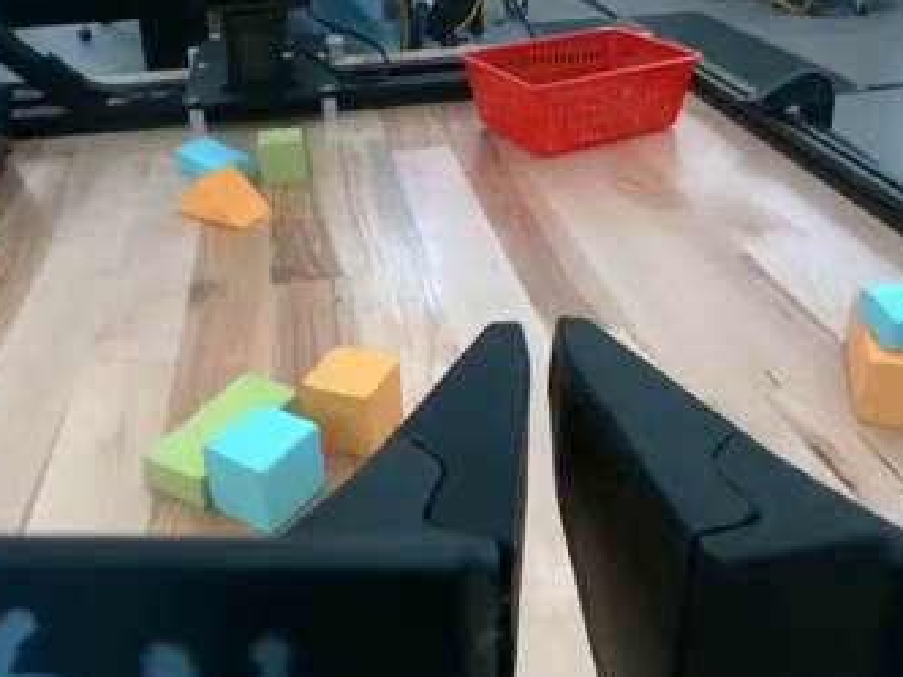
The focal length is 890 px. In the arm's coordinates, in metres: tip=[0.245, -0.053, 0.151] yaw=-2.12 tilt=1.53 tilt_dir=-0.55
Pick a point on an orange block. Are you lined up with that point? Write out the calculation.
Orange block: pixel (349, 395)
Spot straight below the gripper: below the picture
Gap right in the picture ≈ -0.056 m
Gap up in the picture ≈ 0.192 m
Picture right, in the arm's axes = (cos(yaw), sin(yaw)) = (cos(-2.12), sin(-2.12)) = (-0.522, -0.853)
Picture up, in the arm's axes = (-sin(yaw), cos(yaw)) = (0.853, -0.522)
Move = gap right × picture right + gap up × picture up = -0.056 × (-0.522, -0.853) + 0.192 × (0.853, -0.522) = (0.193, -0.052) m
Goal = tip + move = (0.245, -0.053) + (0.193, -0.052) = (0.438, -0.105) m
Distance to move = √(0.193² + (-0.052)²) = 0.200 m
Lined up (within 0.02 m)? 0.200 ≥ 0.02, so no
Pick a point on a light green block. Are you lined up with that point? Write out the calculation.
Light green block: pixel (175, 471)
Spot straight below the gripper: below the picture
Gap right in the picture ≈ -0.119 m
Gap up in the picture ≈ 0.168 m
Picture right, in the arm's axes = (cos(yaw), sin(yaw)) = (cos(-2.12), sin(-2.12)) = (-0.522, -0.853)
Picture up, in the arm's axes = (-sin(yaw), cos(yaw)) = (0.853, -0.522)
Move = gap right × picture right + gap up × picture up = -0.119 × (-0.522, -0.853) + 0.168 × (0.853, -0.522) = (0.205, 0.014) m
Goal = tip + move = (0.245, -0.053) + (0.205, 0.014) = (0.450, -0.039) m
Distance to move = √(0.205² + 0.014²) = 0.205 m
Lined up (within 0.02 m)? 0.205 ≥ 0.02, so no
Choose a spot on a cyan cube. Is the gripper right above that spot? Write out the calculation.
Cyan cube: pixel (265, 452)
Spot straight below the gripper: below the picture
Gap right in the picture ≈ -0.082 m
Gap up in the picture ≈ 0.159 m
Picture right, in the arm's axes = (cos(yaw), sin(yaw)) = (cos(-2.12), sin(-2.12)) = (-0.522, -0.853)
Picture up, in the arm's axes = (-sin(yaw), cos(yaw)) = (0.853, -0.522)
Move = gap right × picture right + gap up × picture up = -0.082 × (-0.522, -0.853) + 0.159 × (0.853, -0.522) = (0.178, -0.013) m
Goal = tip + move = (0.245, -0.053) + (0.178, -0.013) = (0.423, -0.066) m
Distance to move = √(0.178² + (-0.013)²) = 0.178 m
Lined up (within 0.02 m)? 0.178 ≥ 0.02, so no
